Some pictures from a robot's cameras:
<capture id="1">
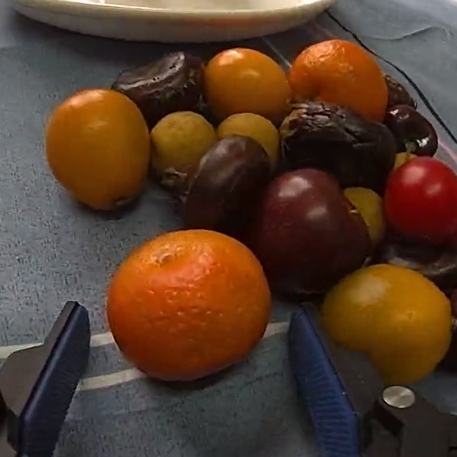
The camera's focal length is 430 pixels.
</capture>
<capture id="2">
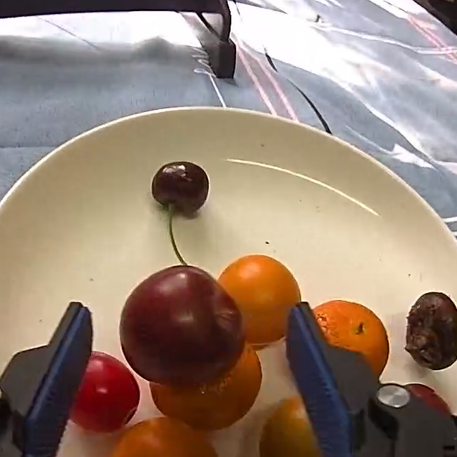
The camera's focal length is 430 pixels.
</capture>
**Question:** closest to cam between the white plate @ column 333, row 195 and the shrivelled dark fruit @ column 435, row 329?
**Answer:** The shrivelled dark fruit

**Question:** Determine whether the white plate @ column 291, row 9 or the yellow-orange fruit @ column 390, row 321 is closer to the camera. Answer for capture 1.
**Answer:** The yellow-orange fruit

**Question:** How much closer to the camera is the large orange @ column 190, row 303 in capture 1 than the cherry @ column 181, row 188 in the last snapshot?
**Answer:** 4.9 inches

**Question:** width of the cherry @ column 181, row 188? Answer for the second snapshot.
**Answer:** 1.2 inches

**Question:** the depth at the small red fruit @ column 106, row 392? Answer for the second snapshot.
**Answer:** 5.5 inches

